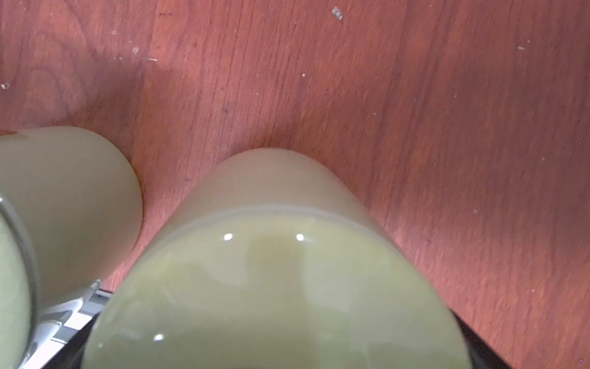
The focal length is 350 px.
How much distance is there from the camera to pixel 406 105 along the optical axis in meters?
0.167

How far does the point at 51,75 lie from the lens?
0.163 metres

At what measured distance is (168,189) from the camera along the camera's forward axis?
17.6 centimetres

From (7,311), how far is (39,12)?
0.439 feet

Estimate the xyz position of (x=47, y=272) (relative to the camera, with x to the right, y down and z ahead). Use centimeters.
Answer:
(-7.6, 2.4, 10.7)

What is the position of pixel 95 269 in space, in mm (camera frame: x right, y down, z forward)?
(-81, 31, 143)

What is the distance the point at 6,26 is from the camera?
0.158 metres

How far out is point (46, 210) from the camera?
11.2 centimetres

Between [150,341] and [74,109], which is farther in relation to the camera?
[74,109]

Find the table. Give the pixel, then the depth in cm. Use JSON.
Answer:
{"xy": [494, 13], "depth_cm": 15.8}

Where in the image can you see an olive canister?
(278,236)

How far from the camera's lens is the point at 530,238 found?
18.2 centimetres

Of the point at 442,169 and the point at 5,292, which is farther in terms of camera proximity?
the point at 442,169

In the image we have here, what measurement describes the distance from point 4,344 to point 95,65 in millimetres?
116

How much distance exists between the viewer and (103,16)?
157mm

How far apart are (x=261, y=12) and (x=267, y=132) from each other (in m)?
0.054

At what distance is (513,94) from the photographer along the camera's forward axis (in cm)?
16.6

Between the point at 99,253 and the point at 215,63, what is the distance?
92 mm

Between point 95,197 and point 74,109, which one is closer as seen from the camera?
point 95,197
